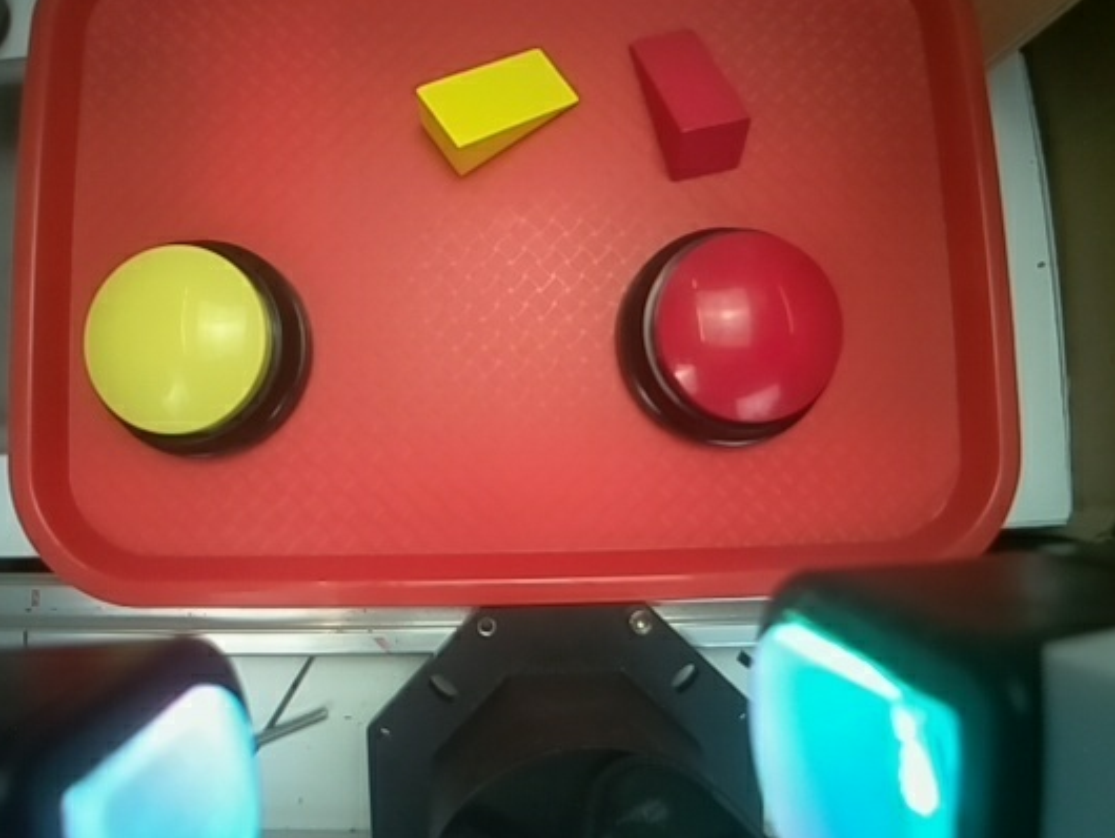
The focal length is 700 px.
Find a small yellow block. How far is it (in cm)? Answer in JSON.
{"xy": [497, 106], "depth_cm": 27.2}
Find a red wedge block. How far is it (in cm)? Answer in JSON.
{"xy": [688, 106], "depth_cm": 27.2}
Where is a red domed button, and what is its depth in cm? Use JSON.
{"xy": [737, 333], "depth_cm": 25.5}
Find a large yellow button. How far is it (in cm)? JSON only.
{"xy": [188, 346], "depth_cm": 25.2}
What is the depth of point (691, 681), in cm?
26.3
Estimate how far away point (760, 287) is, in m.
0.255
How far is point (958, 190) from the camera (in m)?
0.293
